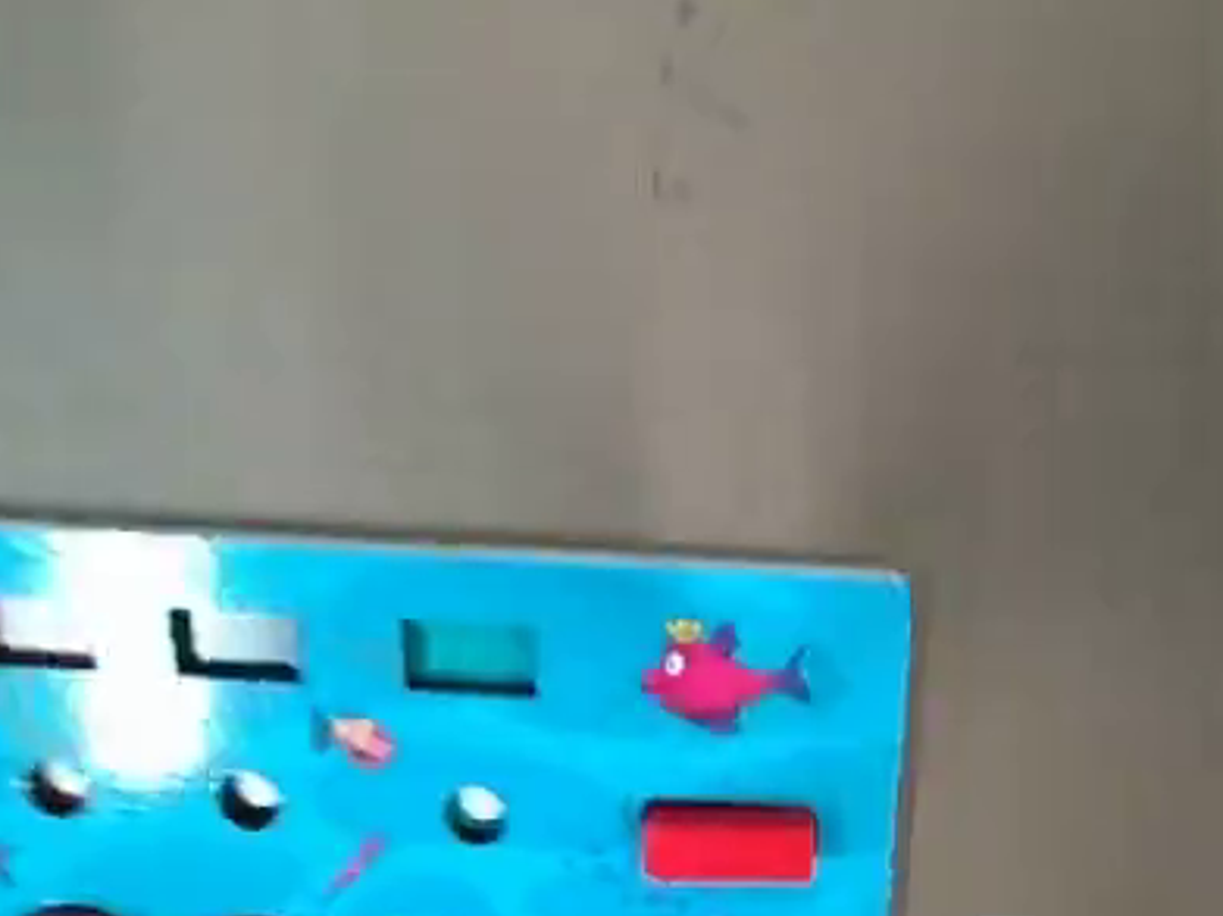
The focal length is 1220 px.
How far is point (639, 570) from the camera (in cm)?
21.7
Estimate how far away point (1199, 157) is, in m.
0.198
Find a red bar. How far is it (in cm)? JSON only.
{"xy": [733, 848], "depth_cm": 22.6}
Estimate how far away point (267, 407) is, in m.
0.215
